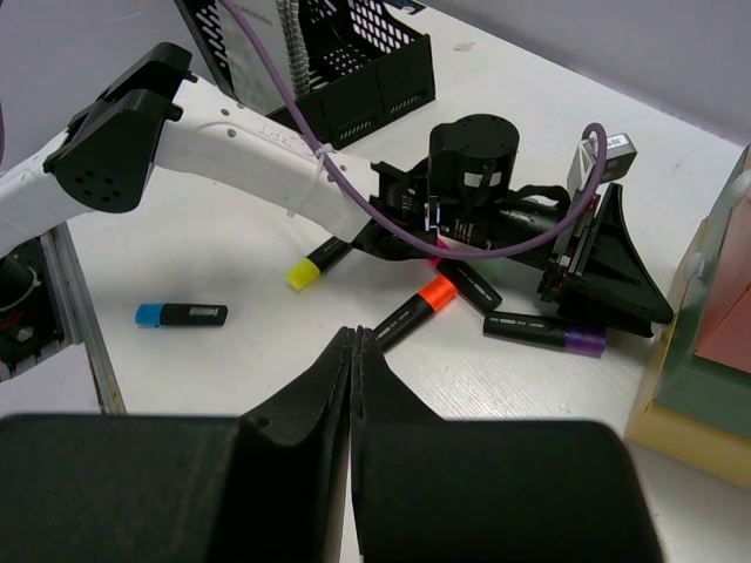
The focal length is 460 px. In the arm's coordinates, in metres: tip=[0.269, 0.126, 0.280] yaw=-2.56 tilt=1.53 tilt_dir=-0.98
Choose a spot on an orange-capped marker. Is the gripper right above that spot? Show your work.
Orange-capped marker: pixel (439, 292)
Spot straight below the gripper: (426, 510)
Offset right in the picture ≈ 0.026 m
Offset up in the picture ≈ 0.194 m
Picture right, in the arm's axes = (cos(yaw), sin(yaw)) = (cos(-2.56), sin(-2.56)) = (-0.836, -0.549)
Picture up, in the arm's axes = (-sin(yaw), cos(yaw)) = (0.549, -0.836)
Move = offset right * picture right + offset up * picture up = 0.026 * (-0.836, -0.549) + 0.194 * (0.549, -0.836) = (0.085, -0.176) m
Goal = tip + move = (0.269, 0.126) + (0.085, -0.176) = (0.354, -0.050) m
Distance to move = sqrt(0.085^2 + (-0.176)^2) = 0.195 m
Lined up (within 0.02 m)? 0.195 >= 0.02, so no
